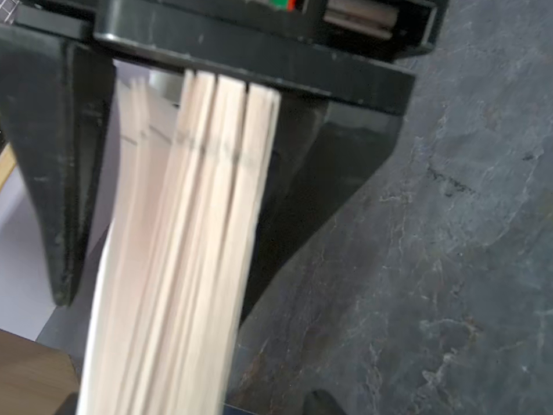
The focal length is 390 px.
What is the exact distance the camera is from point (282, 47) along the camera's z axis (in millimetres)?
78

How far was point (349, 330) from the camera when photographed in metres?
0.269

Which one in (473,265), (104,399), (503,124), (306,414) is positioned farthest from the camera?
(503,124)

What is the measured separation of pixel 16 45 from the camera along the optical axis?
0.068 meters

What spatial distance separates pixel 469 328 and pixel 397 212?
0.268 feet

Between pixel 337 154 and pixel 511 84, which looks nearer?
pixel 337 154

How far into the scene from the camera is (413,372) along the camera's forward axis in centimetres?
23.5

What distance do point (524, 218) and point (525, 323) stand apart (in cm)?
5.3

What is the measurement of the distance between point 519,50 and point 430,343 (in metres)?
0.186

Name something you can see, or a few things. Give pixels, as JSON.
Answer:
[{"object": "held navy books", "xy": [189, 188]}]

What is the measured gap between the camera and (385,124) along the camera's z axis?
90mm

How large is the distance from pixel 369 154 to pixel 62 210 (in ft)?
0.246

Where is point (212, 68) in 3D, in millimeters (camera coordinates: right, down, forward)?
(-13, -26, 75)

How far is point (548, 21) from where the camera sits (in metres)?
0.286

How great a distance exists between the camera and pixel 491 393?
21.1 centimetres

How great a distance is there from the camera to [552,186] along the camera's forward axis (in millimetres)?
239

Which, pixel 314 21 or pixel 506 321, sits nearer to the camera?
pixel 314 21

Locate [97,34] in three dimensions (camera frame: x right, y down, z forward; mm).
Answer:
(-35, -32, 70)
